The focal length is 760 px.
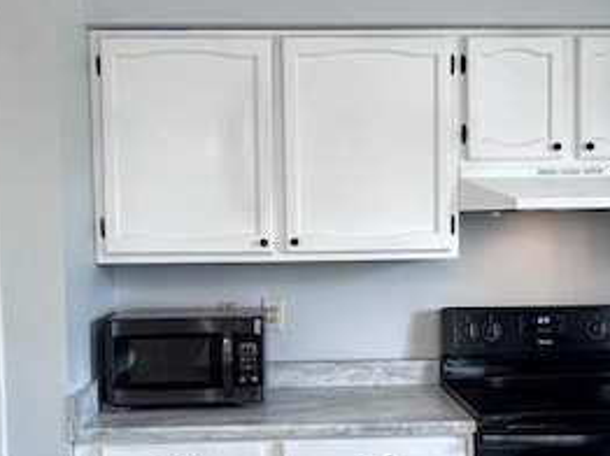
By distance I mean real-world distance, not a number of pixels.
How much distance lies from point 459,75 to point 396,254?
2.14ft

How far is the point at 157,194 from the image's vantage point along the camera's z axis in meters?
2.62

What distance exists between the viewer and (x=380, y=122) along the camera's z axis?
104 inches

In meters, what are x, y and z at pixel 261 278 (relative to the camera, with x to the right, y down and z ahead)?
(-0.16, 0.20, 2.91)

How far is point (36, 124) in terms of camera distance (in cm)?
236

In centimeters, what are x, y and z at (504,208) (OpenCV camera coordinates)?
(68, -6, 256)

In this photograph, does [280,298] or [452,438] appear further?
[280,298]

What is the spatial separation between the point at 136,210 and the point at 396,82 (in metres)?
0.99

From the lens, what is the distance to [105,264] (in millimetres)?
2694

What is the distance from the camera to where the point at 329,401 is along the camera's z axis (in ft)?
8.64

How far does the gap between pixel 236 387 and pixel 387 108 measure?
108 centimetres

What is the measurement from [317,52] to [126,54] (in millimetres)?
638

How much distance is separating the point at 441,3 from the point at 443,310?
1106 millimetres

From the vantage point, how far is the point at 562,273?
2935 mm

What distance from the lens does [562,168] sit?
2.64 m

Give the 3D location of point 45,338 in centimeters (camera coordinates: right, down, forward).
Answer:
(-79, 34, 233)

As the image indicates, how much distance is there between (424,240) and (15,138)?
135 centimetres

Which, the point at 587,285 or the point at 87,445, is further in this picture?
the point at 587,285

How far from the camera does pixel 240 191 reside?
2626mm

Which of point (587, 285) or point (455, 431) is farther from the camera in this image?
point (587, 285)

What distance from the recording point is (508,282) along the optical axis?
115 inches
